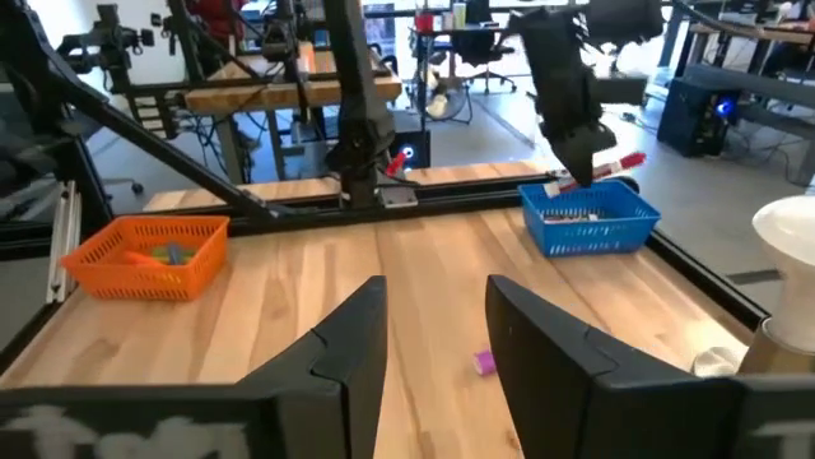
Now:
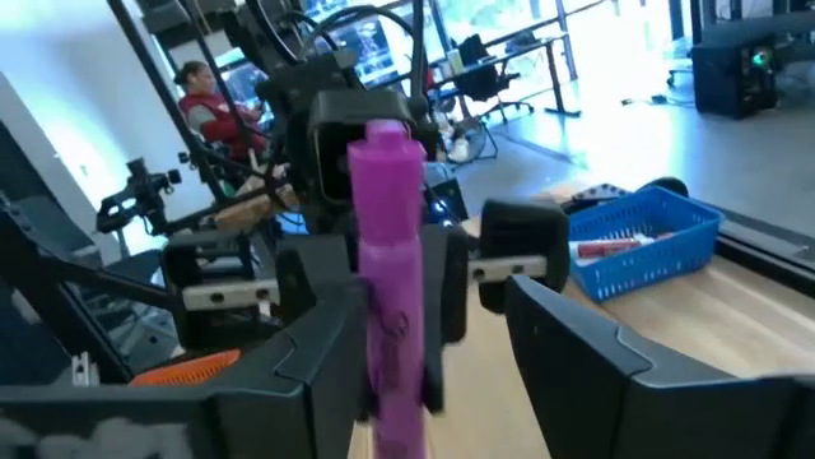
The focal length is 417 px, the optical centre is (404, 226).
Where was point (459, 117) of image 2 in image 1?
[445, 73]
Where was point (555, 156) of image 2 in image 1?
[522, 139]
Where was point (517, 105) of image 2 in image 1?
[502, 79]
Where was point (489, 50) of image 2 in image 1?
[494, 16]
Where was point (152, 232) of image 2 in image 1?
[111, 89]
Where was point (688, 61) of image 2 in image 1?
[664, 90]
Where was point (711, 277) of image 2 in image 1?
[637, 260]
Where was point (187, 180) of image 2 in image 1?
[157, 46]
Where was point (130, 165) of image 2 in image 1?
[100, 7]
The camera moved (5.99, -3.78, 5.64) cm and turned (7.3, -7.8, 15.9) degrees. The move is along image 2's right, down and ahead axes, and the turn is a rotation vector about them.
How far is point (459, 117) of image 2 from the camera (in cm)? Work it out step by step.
Same point in image 1: (445, 73)
Lens distortion: small
Without the rotation = (445, 73) rotated by (-7.3, 7.8, -15.9) degrees = (464, 116)
Disparity in x = 464 − 459 = 5 px, too small to triangulate
Estimated depth ≈ 416.7 cm
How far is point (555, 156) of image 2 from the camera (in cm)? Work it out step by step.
Same point in image 1: (522, 139)
Lens distortion: small
Without the rotation = (522, 139) rotated by (-7.3, 7.8, -15.9) degrees = (560, 153)
Disparity in x = 560 − 555 = 5 px, too small to triangulate
Estimated depth ≈ 327.1 cm
